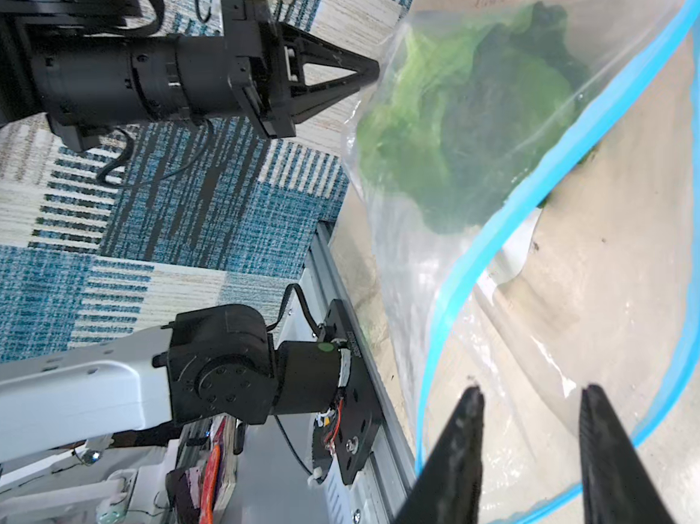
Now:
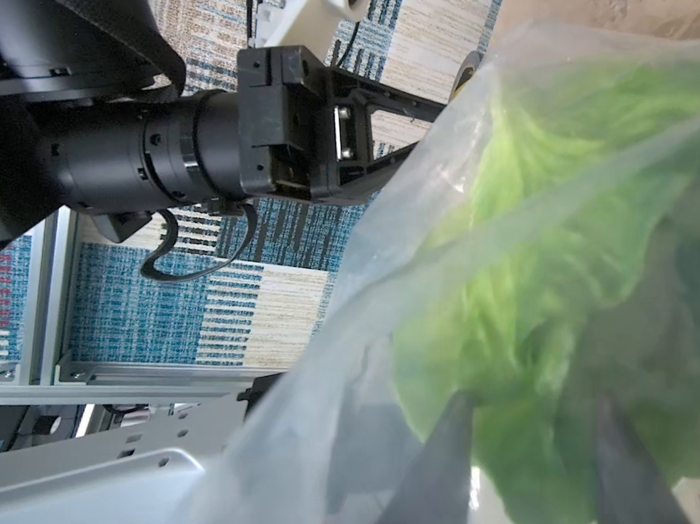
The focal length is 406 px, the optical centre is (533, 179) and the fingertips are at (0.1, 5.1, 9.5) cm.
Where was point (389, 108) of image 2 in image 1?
[320, 58]
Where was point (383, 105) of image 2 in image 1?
[315, 55]
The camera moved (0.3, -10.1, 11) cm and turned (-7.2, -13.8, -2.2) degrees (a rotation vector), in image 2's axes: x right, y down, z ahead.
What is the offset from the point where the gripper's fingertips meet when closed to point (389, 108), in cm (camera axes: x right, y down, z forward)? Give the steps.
Same point in image 1: (320, 58)
Lens distortion: small, but non-square pixels can throw off triangulation
Depth ≈ 23.9 cm
Right of the camera ≈ -8.5 cm
Down from the camera ≈ -3.9 cm
Offset = (right, down, depth) - fingertips = (-8.5, -3.9, 23.9) - (0.1, 5.1, 9.5) = (-8.6, -9.0, 14.4) cm
If I closed now, would that point be between the fingertips? no
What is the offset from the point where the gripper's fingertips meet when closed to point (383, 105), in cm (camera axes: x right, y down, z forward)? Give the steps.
Same point in image 1: (315, 55)
Lens distortion: small, but non-square pixels can throw off triangulation
Depth ≈ 23.8 cm
Right of the camera ≈ -8.8 cm
Down from the camera ≈ -4.0 cm
Offset = (right, down, depth) - fingertips = (-8.8, -4.0, 23.8) - (0.1, 5.1, 9.5) = (-8.9, -9.1, 14.3) cm
If I closed now, would that point be between the fingertips? no
